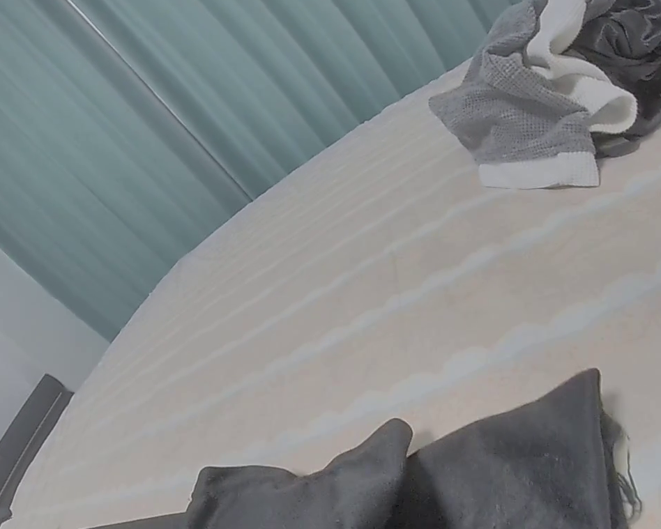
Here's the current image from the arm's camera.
Q: For my depth test, please say which of point x=111, y=294 and point x=484, y=162 is the farther object.
A: Point x=111, y=294
Q: how far away is point x=574, y=385 from the camera in this shot
A: Roughly 98 mm
Q: Tell me which of point x=525, y=258 and point x=184, y=88 is more distant from the lens.
A: Point x=184, y=88
Q: distance camera point x=557, y=258
A: Roughly 181 mm
